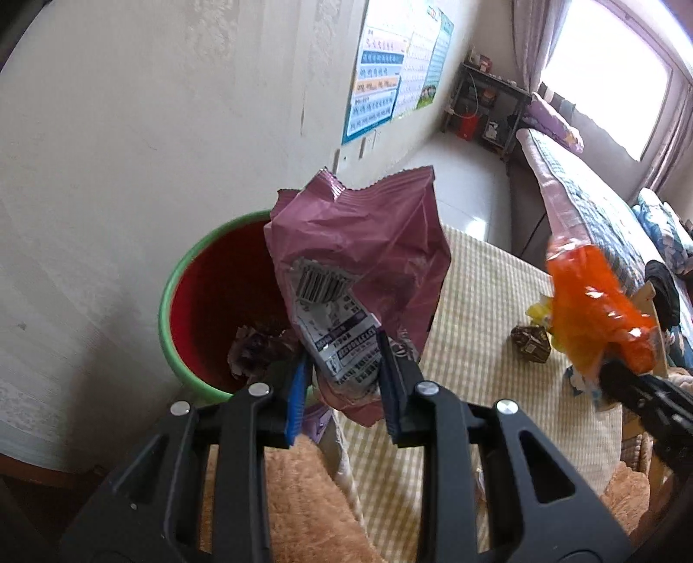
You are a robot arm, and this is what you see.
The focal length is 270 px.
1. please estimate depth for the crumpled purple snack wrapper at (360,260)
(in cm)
I'd say 9.4 centimeters.
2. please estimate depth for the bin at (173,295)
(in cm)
26.4 centimeters from the camera.
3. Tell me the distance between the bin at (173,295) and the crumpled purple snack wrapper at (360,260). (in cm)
I get 26.7 centimeters.
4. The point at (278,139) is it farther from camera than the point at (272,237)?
Yep
